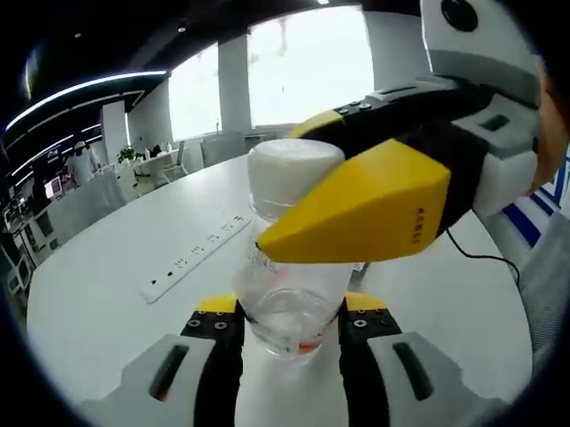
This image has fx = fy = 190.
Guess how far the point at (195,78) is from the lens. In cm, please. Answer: 270.2
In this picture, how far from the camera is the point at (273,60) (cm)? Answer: 203.8
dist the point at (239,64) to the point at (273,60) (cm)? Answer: 59.5
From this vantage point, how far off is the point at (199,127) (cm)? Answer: 317.5
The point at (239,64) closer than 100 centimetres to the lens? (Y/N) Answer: N
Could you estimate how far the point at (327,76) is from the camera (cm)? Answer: 187.5
